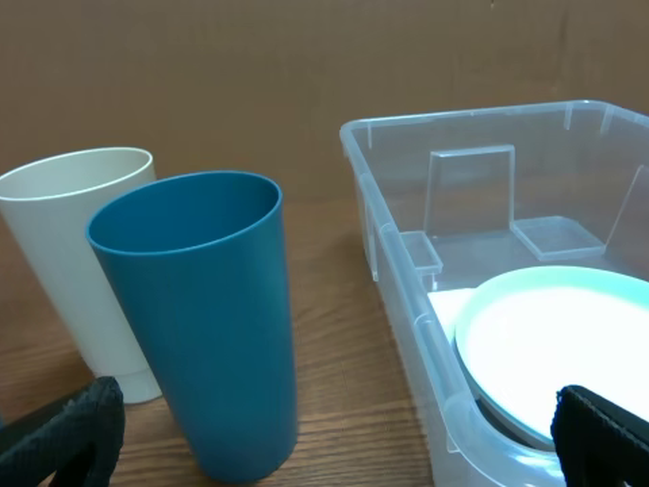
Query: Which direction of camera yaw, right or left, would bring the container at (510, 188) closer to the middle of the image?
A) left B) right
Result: B) right
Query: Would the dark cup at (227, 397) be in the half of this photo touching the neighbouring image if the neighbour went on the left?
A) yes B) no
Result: A) yes
